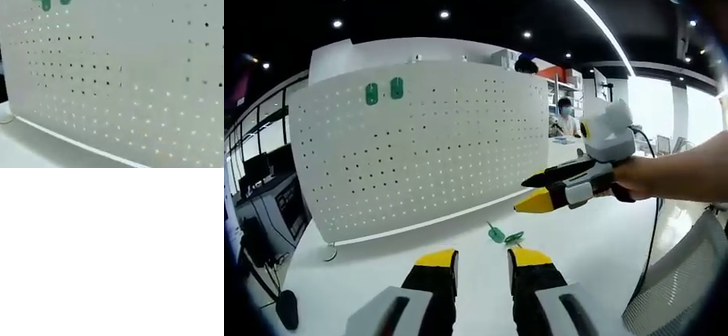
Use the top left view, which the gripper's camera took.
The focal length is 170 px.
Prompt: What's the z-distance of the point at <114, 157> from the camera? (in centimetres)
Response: 31.8 centimetres or so.

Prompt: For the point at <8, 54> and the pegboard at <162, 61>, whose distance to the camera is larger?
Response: The point at <8, 54> is further away.

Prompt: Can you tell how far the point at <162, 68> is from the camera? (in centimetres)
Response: It's roughly 24.2 centimetres from the lens.

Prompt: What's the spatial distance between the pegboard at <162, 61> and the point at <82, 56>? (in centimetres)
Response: Around 13.9 centimetres.

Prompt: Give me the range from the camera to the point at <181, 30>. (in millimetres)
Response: The point at <181, 30> sits about 215 millimetres away.

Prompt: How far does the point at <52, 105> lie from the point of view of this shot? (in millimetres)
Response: Looks like 366 millimetres.

